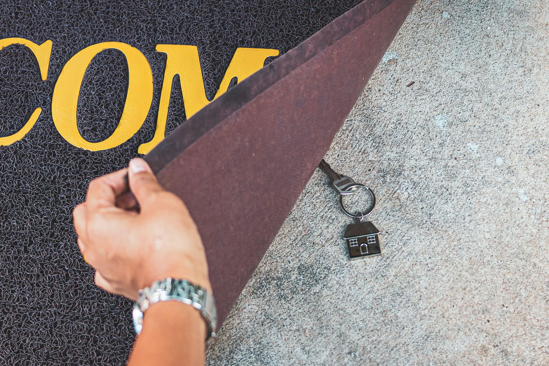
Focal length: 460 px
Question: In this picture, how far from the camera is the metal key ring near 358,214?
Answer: 40.4 centimetres

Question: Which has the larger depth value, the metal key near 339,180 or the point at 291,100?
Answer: the metal key near 339,180

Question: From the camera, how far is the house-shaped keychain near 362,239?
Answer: 39.5 centimetres

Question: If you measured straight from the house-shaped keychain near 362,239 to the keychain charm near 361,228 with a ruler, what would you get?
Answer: 1.0 centimetres

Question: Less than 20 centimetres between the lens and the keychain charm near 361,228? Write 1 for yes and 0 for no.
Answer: 0

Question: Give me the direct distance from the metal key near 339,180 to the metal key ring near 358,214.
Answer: 3.4 centimetres

